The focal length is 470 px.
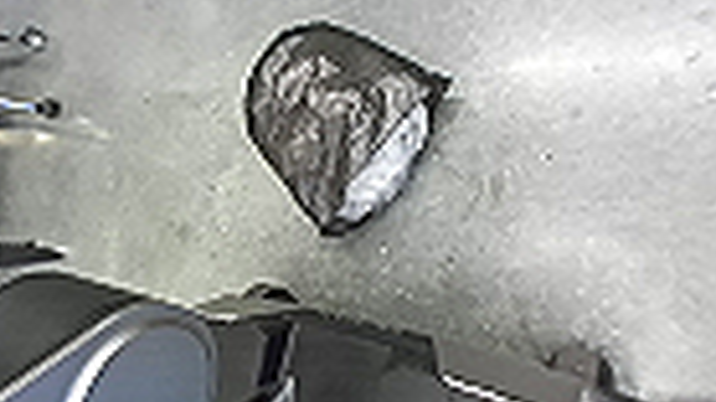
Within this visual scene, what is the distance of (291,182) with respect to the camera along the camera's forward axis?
819mm

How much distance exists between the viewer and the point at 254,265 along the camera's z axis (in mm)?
1057

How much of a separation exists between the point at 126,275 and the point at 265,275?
0.533 m

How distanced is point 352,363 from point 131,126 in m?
1.092

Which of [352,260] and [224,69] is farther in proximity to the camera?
[224,69]

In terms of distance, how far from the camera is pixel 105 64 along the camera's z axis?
4.943ft

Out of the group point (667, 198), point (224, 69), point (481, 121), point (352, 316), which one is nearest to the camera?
point (667, 198)

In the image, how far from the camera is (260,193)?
3.513 ft

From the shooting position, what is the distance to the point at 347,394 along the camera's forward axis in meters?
0.625

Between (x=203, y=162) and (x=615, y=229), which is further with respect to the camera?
(x=203, y=162)

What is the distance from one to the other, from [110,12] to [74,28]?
0.224 metres

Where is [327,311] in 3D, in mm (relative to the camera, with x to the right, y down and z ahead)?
(-60, 219, 931)

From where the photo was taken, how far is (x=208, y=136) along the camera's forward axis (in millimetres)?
1191

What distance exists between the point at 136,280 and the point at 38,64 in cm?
106.2

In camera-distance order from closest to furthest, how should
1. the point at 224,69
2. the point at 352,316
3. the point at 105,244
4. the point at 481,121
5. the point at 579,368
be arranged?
1. the point at 579,368
2. the point at 481,121
3. the point at 352,316
4. the point at 224,69
5. the point at 105,244

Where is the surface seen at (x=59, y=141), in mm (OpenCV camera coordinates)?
(-1020, -204, 1623)

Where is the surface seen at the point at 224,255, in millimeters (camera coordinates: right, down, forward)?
(-315, 127, 1116)

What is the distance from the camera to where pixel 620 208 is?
0.671 m

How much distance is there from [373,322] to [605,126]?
1.701 feet

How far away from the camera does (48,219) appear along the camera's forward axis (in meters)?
1.610

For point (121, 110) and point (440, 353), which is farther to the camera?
point (121, 110)

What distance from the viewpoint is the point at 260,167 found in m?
1.079

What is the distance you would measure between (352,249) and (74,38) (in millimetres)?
1386
